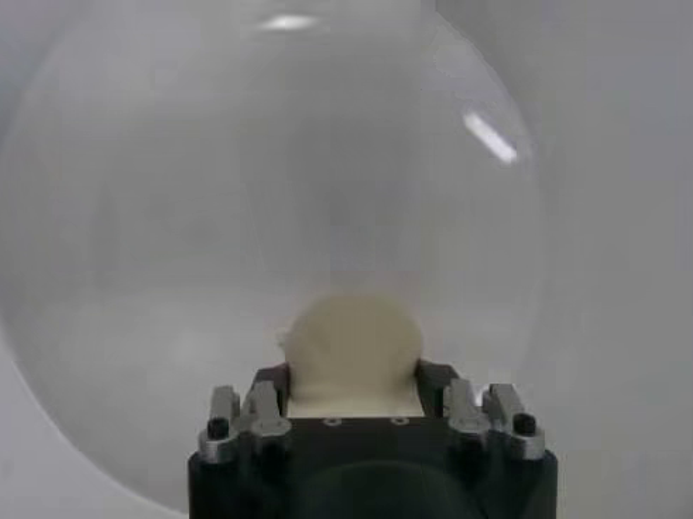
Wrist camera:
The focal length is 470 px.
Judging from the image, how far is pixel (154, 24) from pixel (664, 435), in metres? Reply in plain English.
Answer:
Approximately 0.47 m.
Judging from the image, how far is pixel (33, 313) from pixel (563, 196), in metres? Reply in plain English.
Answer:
Approximately 0.34 m.
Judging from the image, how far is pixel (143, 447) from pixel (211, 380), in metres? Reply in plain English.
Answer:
Approximately 0.05 m.
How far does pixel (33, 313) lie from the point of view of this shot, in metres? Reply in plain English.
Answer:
Around 0.23 m.
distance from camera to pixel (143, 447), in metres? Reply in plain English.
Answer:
I'd estimate 0.25 m.
